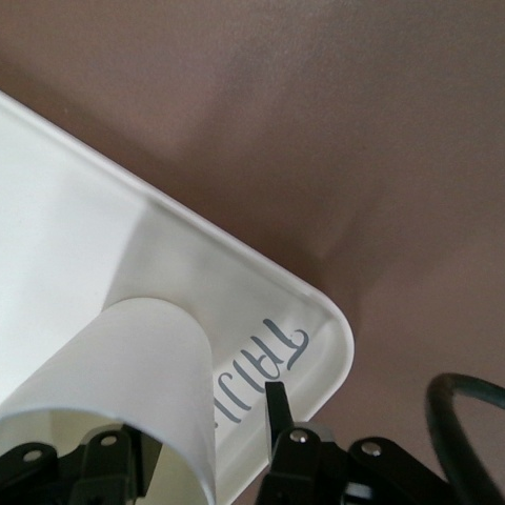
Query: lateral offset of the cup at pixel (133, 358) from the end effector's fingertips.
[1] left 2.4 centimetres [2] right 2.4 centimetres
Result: [1] left 2.4 centimetres
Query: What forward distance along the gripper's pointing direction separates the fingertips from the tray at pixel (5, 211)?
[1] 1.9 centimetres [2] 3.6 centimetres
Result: [1] 1.9 centimetres
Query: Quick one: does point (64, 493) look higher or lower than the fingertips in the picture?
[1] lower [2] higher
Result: [1] lower
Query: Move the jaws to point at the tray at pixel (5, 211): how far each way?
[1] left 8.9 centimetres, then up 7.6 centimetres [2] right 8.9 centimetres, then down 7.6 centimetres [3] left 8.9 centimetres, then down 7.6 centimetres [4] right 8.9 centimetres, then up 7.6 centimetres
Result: [1] left 8.9 centimetres, then up 7.6 centimetres
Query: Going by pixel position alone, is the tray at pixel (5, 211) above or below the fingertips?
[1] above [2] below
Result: [1] above
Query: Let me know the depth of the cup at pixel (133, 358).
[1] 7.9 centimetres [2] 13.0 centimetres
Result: [2] 13.0 centimetres
